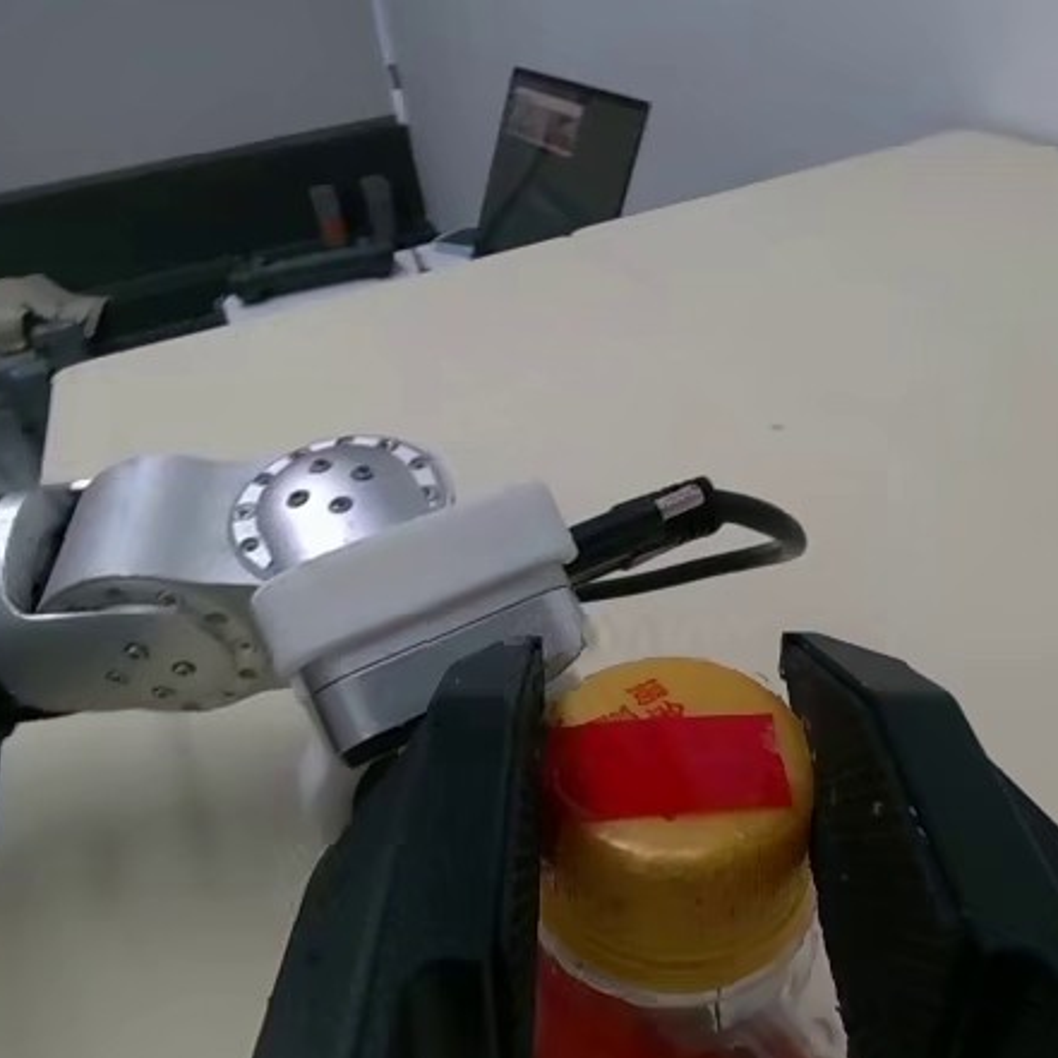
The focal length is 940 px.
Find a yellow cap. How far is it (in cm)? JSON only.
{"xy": [663, 900], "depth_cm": 8.2}
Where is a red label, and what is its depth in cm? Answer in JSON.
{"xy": [658, 766], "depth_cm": 8.6}
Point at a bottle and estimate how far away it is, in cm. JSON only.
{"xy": [689, 1030], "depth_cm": 10.4}
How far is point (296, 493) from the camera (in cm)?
22.1
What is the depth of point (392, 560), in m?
0.14
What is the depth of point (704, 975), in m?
0.09
